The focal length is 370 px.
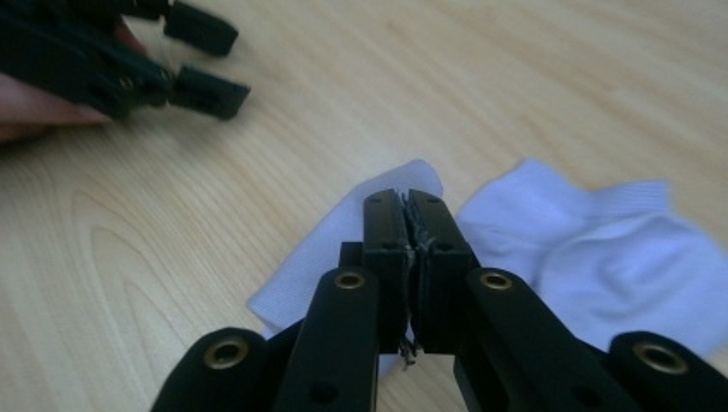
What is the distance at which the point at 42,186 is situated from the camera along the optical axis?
20.8 centimetres

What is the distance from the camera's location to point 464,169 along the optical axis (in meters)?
0.207

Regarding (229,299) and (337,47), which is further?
(337,47)

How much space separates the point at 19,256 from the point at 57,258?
0.065 ft

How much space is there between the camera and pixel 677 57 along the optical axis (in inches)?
9.50

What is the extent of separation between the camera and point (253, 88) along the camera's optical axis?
0.784ft

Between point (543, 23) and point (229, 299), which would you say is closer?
point (229, 299)

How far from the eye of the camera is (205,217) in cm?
19.7

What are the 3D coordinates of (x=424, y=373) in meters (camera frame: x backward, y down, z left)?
(-0.159, 0.071, -0.027)

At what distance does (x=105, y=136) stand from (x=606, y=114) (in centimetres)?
30.2

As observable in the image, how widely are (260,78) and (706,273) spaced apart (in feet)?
0.856

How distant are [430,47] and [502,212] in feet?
0.420

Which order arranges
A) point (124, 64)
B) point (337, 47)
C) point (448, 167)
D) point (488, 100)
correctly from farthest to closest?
point (337, 47) → point (488, 100) → point (448, 167) → point (124, 64)

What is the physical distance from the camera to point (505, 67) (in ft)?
0.790

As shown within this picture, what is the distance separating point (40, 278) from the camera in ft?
0.602

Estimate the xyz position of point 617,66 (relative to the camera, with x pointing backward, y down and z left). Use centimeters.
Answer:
(-23.9, -9.1, -16.5)

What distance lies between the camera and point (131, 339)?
0.169m
